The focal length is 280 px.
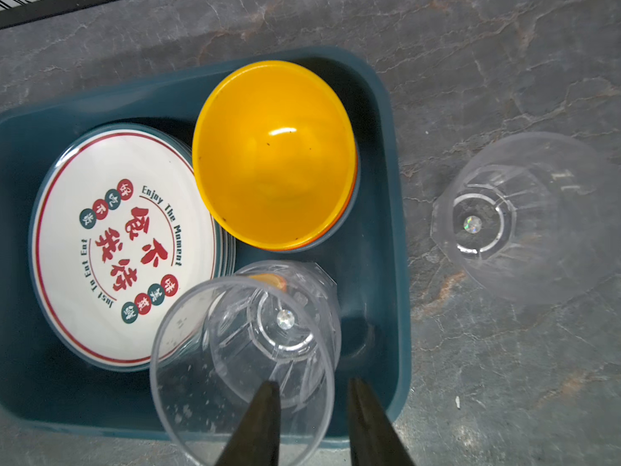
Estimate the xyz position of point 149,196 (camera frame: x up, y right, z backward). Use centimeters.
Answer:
(3.1, -14.8, -25.9)

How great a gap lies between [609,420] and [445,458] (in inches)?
4.92

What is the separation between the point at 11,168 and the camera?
26.0cm

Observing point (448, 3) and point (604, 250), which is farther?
point (448, 3)

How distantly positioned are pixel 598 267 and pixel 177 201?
1.133ft

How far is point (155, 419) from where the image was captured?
0.722 ft

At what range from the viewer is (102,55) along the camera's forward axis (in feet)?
1.004

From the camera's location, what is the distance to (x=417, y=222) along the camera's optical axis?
0.243 meters

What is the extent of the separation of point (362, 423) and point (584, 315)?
248 mm

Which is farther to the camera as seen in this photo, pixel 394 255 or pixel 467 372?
pixel 467 372

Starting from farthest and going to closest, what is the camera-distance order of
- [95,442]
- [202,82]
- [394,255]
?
[95,442] > [202,82] > [394,255]

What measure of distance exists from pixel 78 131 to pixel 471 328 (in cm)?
38.1

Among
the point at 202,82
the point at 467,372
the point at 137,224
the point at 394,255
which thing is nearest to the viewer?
the point at 394,255

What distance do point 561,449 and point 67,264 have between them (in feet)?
1.490

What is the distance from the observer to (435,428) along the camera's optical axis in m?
0.240

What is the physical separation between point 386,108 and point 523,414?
0.816ft

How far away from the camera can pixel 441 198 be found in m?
0.238

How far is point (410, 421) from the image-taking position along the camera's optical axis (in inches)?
9.62

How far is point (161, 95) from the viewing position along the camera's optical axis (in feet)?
0.727

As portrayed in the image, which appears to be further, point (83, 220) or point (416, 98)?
point (83, 220)

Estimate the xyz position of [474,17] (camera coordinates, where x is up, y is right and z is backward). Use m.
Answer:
(0.168, 0.137, -0.234)

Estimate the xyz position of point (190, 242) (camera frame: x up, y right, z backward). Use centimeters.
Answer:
(-0.8, -10.5, -24.7)

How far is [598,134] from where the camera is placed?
217mm
